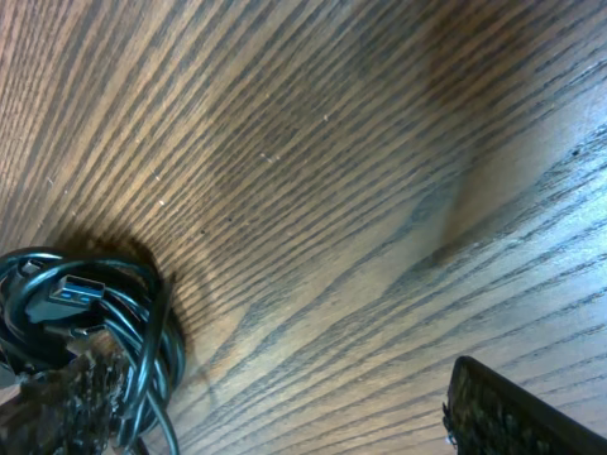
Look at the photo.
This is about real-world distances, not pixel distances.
* **range pixel [601, 236] to pixel [213, 53]:** 9.9 cm
* **range pixel [67, 28] to pixel [28, 362]:** 13.4 cm
* **range pixel [347, 430] to pixel [362, 306]:** 7.6 cm
